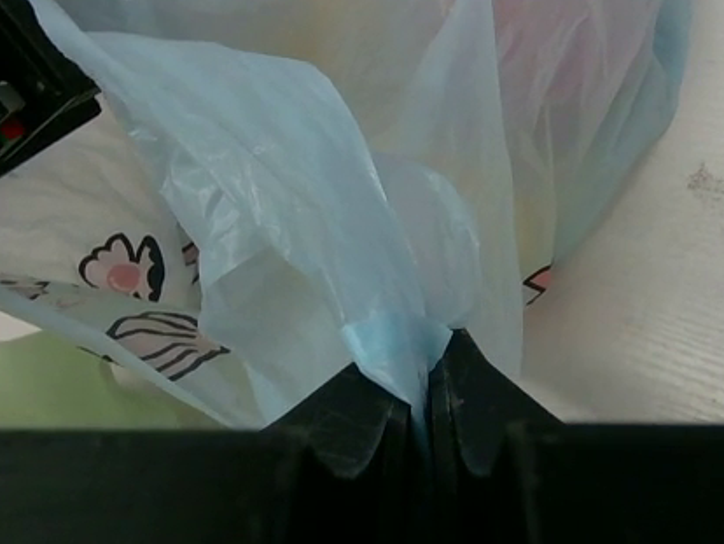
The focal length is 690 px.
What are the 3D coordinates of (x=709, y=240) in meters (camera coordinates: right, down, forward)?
(0.134, -0.012, 0.255)

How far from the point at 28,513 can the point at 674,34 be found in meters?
0.311

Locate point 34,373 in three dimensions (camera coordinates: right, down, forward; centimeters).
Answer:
(-15.9, 4.9, 35.3)

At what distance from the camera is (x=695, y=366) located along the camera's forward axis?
0.803 ft

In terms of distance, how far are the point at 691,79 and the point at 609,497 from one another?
292 millimetres

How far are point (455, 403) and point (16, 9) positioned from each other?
17.7 cm

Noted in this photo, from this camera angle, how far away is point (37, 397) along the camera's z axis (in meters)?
0.360

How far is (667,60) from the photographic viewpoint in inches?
10.97

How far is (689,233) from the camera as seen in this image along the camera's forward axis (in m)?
0.259

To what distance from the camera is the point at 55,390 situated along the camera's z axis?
13.95 inches

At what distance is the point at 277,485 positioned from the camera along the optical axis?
3.3 centimetres

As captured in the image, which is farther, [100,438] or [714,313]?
[714,313]

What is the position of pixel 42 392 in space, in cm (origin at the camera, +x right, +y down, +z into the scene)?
(-15.6, 5.9, 35.7)

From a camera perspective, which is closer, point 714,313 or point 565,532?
point 565,532

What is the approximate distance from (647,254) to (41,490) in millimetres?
265

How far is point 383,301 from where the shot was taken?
11.0 cm

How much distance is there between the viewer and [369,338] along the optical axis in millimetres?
105

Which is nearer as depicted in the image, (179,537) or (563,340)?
(179,537)

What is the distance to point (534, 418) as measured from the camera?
0.270ft

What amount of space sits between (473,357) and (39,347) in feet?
0.962

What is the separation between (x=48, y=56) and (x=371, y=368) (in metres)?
0.154
